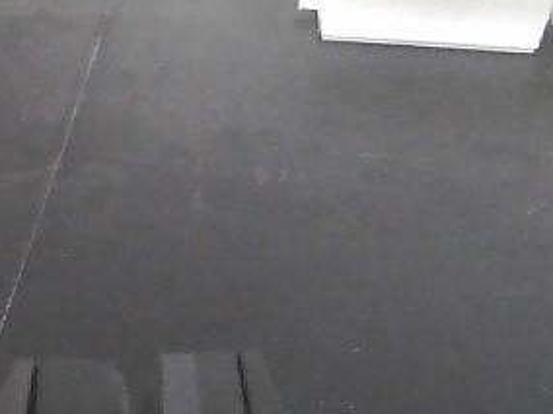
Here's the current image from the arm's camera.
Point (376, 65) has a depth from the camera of 0.577 metres.
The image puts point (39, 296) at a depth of 0.363 metres.
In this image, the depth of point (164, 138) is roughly 0.476 metres.
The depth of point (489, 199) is 0.462 metres.
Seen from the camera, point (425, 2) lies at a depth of 0.589 metres.
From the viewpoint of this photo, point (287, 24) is 0.619 metres away.
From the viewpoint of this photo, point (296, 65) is 0.567 metres away.
